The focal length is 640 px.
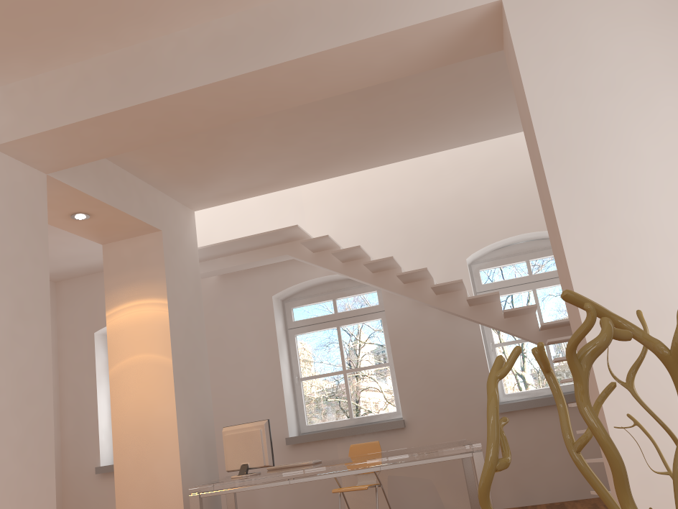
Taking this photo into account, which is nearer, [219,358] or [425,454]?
[425,454]

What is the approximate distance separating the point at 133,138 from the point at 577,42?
2.71 m

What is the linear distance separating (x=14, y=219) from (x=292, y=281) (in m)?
3.81

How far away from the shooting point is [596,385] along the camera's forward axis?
2.80 meters

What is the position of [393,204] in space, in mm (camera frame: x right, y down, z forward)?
(636, -578, 7376)

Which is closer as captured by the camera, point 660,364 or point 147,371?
point 660,364

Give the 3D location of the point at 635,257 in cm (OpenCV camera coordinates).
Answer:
(133, 1, 284)

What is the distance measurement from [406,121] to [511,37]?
7.10ft

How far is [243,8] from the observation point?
3.68m

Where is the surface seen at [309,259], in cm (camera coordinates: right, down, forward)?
(-32, 5, 679)

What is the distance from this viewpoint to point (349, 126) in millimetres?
5292

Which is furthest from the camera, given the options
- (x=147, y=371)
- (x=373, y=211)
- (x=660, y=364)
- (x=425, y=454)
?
(x=373, y=211)

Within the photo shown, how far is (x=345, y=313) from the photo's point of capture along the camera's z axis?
299 inches

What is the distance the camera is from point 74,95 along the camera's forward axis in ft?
12.8

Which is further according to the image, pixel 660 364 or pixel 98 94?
pixel 98 94

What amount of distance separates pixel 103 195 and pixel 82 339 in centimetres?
364

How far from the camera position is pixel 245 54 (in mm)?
3631

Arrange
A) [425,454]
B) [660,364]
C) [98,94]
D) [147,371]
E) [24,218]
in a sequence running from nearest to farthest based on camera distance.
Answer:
[660,364] → [98,94] → [24,218] → [425,454] → [147,371]

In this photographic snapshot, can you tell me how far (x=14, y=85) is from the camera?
4.03m

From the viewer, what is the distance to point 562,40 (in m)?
3.15

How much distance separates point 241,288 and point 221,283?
28 centimetres

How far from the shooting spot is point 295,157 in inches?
225

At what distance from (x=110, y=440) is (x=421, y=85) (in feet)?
19.2
